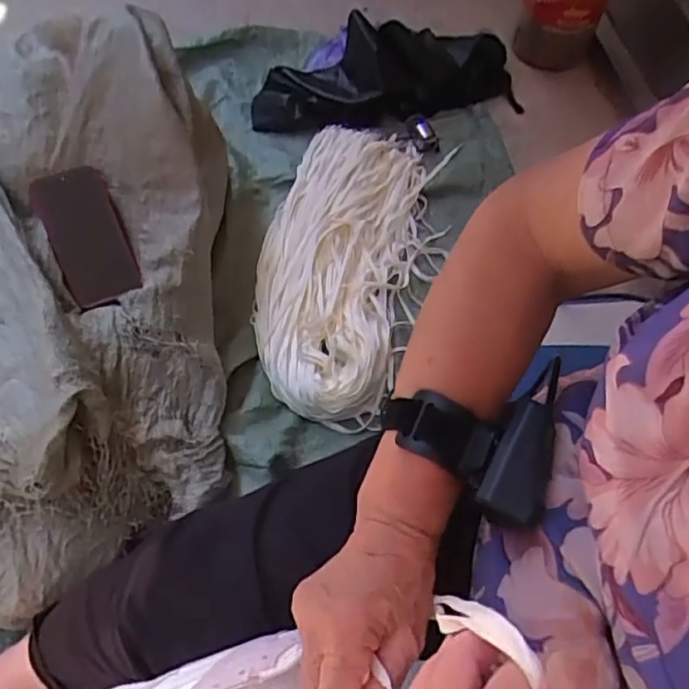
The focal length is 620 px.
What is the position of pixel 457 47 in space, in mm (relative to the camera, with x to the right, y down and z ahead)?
(218, -571, 1186)

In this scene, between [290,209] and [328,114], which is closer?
[290,209]

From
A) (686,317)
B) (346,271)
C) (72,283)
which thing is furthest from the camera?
(346,271)

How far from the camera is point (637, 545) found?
251 millimetres

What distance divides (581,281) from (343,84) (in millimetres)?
945

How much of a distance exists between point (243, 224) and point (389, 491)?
751 mm

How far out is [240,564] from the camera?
1.419 ft

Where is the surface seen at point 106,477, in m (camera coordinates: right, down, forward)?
(-0.257, 0.144, 0.668)

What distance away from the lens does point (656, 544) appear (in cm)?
24.8

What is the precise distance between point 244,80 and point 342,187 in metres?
0.381

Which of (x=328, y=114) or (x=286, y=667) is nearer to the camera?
(x=286, y=667)

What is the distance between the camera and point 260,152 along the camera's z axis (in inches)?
43.74

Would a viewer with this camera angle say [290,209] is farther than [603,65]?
No

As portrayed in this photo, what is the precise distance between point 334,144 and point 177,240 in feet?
1.426

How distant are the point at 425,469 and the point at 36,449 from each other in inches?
16.87

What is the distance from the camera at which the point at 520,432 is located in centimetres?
35.0

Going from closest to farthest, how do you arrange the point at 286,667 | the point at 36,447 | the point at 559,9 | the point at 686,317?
the point at 686,317 < the point at 286,667 < the point at 36,447 < the point at 559,9

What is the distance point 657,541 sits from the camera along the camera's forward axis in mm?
248

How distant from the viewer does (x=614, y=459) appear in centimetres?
26.4

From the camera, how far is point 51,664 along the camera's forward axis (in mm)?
567

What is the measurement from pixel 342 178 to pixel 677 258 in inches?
31.13

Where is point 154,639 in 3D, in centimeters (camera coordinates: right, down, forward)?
(-12.8, 19.9, 41.7)

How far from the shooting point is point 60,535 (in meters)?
0.650
